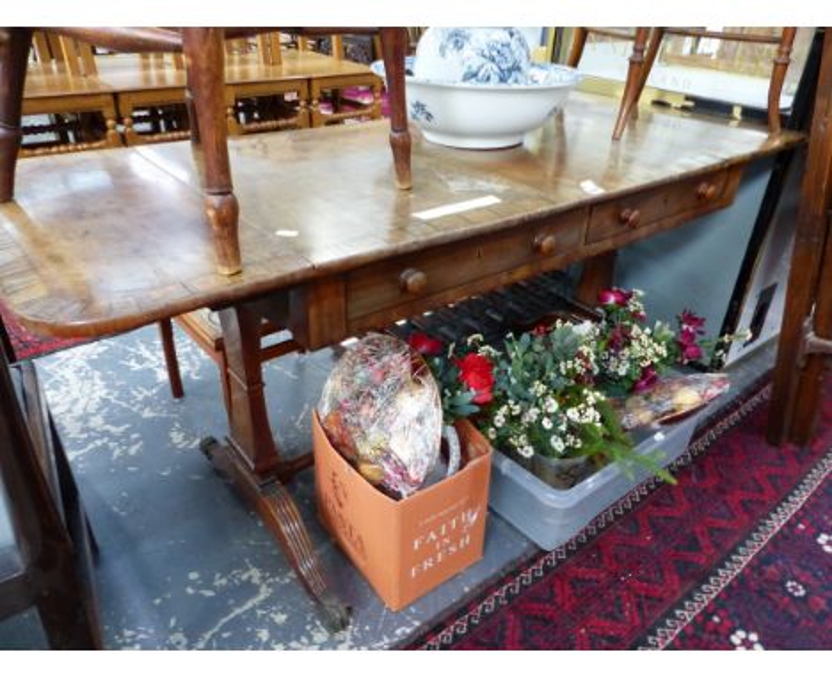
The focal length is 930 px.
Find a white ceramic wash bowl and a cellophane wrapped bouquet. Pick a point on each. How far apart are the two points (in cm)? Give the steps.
White ceramic wash bowl: at (486, 107), depth ≈ 202.2 cm
Cellophane wrapped bouquet: at (384, 413), depth ≈ 191.8 cm
Difference across the image ≈ 69.5 cm
Depth difference = 202.2 − 191.8 = 10.4 cm
Distance = √(difference across the image² + depth difference²) = √(69.5² + 10.4²) = 70.3 cm
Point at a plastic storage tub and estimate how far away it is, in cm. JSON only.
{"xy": [576, 500], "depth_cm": 205.5}
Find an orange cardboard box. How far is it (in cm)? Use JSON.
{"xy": [406, 523], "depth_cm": 186.8}
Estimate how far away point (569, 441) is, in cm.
206.2
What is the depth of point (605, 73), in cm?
292.0
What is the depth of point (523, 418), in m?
2.072
